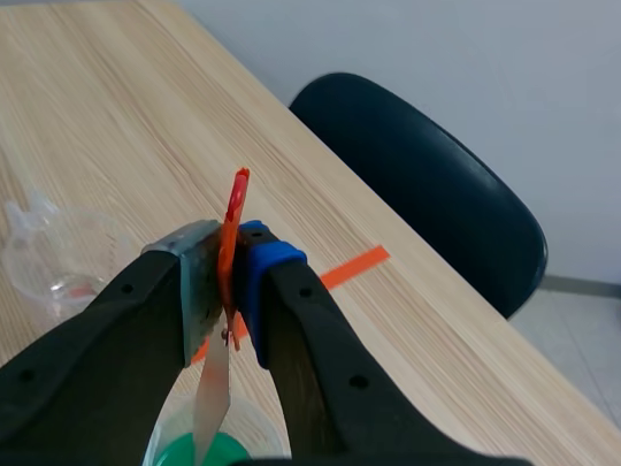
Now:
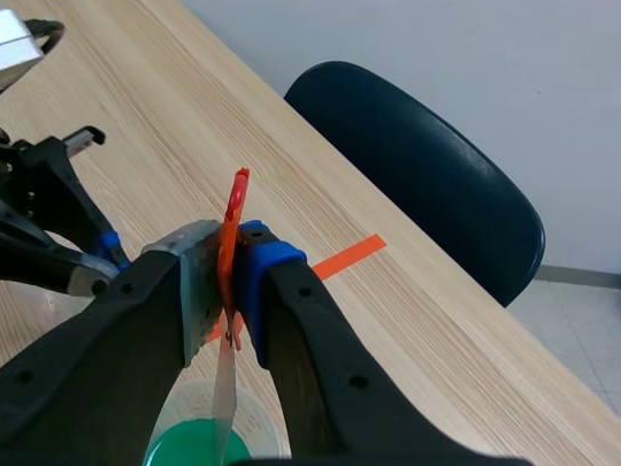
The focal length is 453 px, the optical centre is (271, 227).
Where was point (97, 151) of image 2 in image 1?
[102, 158]
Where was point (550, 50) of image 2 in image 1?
[552, 62]
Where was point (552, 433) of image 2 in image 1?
[554, 446]
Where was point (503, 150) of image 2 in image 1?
[505, 160]
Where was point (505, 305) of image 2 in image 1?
[507, 317]
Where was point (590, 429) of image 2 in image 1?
[592, 443]
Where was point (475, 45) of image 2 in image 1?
[478, 57]
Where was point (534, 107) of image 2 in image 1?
[536, 119]
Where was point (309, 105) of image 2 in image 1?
[315, 115]
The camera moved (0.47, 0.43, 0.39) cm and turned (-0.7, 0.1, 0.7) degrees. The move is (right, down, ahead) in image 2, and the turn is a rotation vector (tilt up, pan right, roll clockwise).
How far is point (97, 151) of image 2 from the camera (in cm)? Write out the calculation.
Same point in image 1: (102, 158)
Lens distortion: small
Without the rotation = (102, 158) rotated by (0.7, -0.1, -0.7) degrees = (100, 154)
Shift in x = 100 - 97 = 3 px, too small to triangulate
Estimated depth: about 54.1 cm
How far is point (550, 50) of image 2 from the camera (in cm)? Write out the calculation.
Same point in image 1: (552, 62)
Lens distortion: small
Without the rotation = (552, 62) rotated by (0.7, -0.1, -0.7) degrees = (550, 52)
Shift in y = 52 - 50 = 2 px, too small to triangulate
Estimated depth: about 95.1 cm
